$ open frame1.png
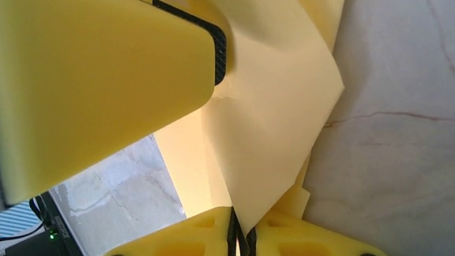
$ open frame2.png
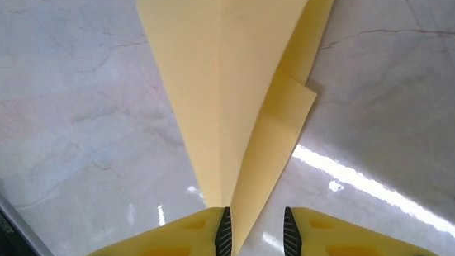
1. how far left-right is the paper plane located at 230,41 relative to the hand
left: 0.010 m
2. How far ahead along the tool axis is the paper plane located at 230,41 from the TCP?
around 0.056 m
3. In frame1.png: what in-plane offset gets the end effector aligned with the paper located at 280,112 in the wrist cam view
right: 0.009 m, then up: 0.038 m
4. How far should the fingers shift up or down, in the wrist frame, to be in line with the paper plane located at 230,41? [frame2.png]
up: 0.037 m
